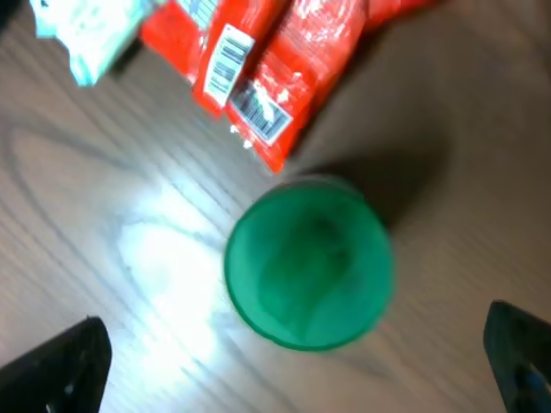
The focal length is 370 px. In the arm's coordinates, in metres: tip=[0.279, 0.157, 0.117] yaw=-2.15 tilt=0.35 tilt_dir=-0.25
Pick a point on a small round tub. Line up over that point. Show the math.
Small round tub: at (310, 266)
Going straight down, the gripper lands at: (301, 286)
Offset right in the picture ≈ 0.003 m
Offset up in the picture ≈ 0.008 m
Picture right, in the arm's axes = (cos(yaw), sin(yaw)) = (cos(-2.15), sin(-2.15)) = (-0.547, -0.837)
Picture up, in the arm's axes = (-sin(yaw), cos(yaw)) = (0.837, -0.547)
Move = offset right * picture right + offset up * picture up = 0.003 * (-0.547, -0.837) + 0.008 * (0.837, -0.547) = (0.005, -0.007) m
New position = tip + move = (0.279, 0.157) + (0.005, -0.007) = (0.284, 0.150) m
Distance to move = sqrt(0.005^2 + (-0.007)^2) = 0.009 m
Lined up already (within 0.02 m)? 0.009 < 0.02, so yes
